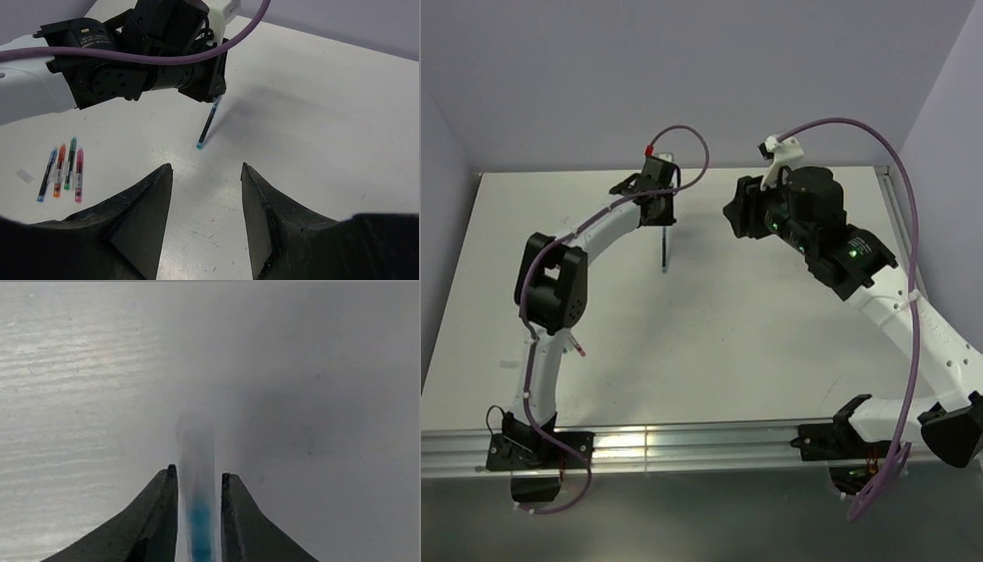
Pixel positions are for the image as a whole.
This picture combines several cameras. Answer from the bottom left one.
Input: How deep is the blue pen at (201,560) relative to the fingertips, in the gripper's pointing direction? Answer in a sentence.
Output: Counting only the direction the gripper points, the blue pen at (201,560) is ahead of the jaw tips by 0.9 cm.
